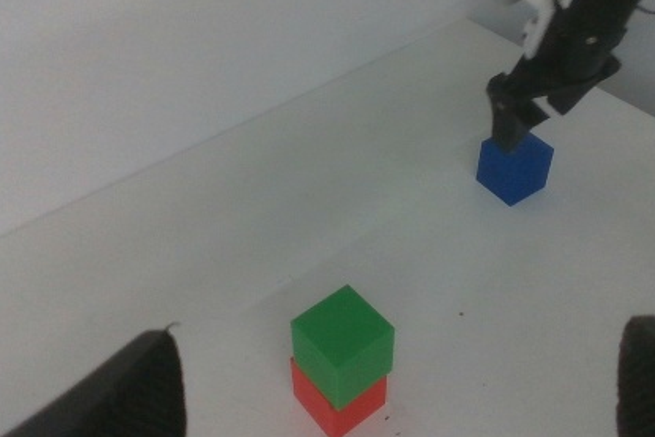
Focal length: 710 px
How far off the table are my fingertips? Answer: approximately 39cm
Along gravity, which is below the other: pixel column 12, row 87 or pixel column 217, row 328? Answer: pixel column 217, row 328
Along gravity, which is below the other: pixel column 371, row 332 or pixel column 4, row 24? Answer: pixel column 371, row 332
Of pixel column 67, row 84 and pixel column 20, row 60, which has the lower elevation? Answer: pixel column 67, row 84
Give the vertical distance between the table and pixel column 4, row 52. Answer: approximately 17cm
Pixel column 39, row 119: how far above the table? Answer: approximately 10cm
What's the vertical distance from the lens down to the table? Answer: approximately 50cm
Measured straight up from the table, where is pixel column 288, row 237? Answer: approximately 0cm
